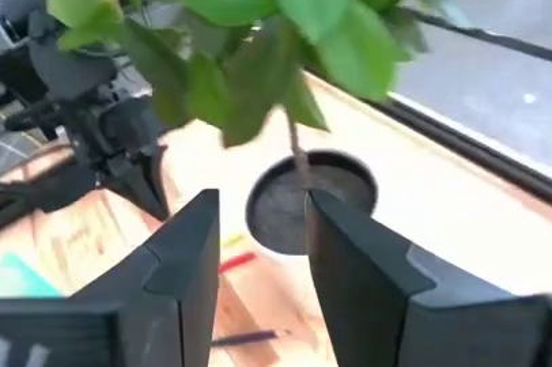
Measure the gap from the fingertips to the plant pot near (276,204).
32.6cm
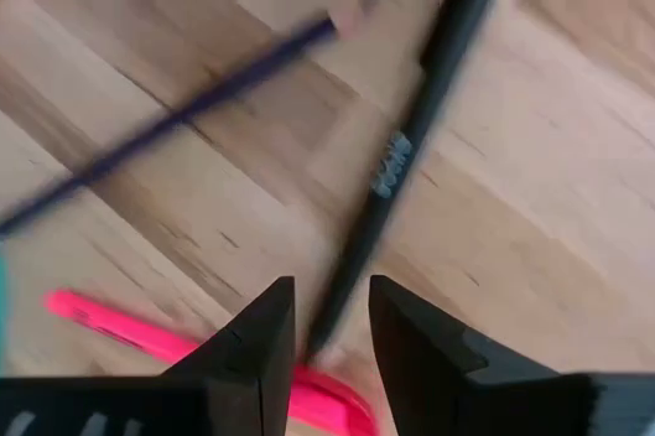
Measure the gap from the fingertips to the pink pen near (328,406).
4.7cm
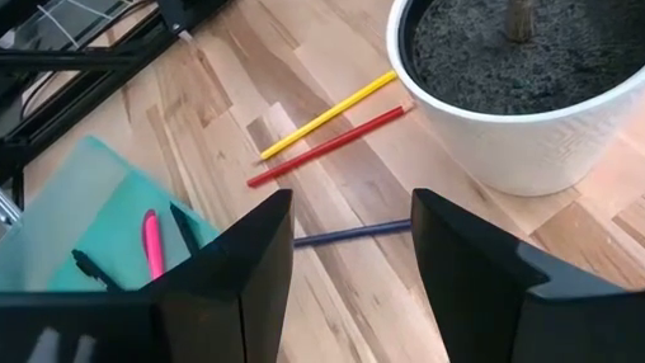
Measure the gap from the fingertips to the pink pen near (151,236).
34.9cm
